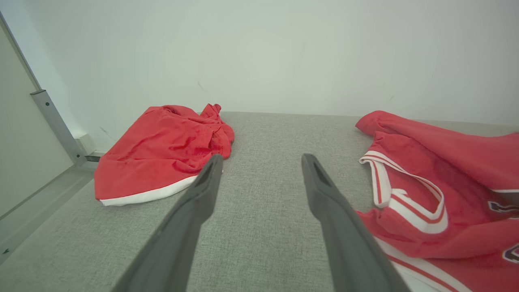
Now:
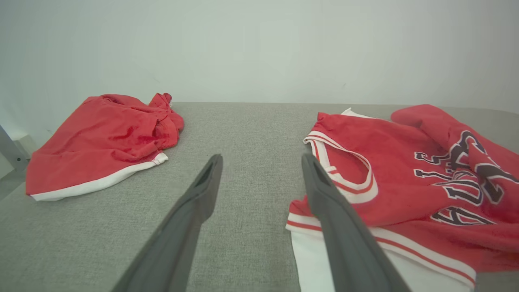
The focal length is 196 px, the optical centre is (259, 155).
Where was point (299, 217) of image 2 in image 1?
hidden
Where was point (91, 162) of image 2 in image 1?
[154, 171]
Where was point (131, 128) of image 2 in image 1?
[188, 139]
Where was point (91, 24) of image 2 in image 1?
[149, 36]
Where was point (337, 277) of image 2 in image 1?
on the gripper
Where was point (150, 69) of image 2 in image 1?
[198, 79]
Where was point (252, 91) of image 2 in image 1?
[295, 101]
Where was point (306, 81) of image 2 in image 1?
[353, 92]
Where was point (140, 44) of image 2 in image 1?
[191, 55]
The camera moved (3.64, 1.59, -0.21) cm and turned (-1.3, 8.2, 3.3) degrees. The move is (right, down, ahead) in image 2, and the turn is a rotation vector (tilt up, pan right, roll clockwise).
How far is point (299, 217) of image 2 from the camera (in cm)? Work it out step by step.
In image 1: hidden, so can't triangulate
Estimated depth ≈ 18.8 cm
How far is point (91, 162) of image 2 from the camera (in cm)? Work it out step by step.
In image 1: (154, 171)
Lens distortion: too large to triangulate
Estimated depth ≈ 23.5 cm
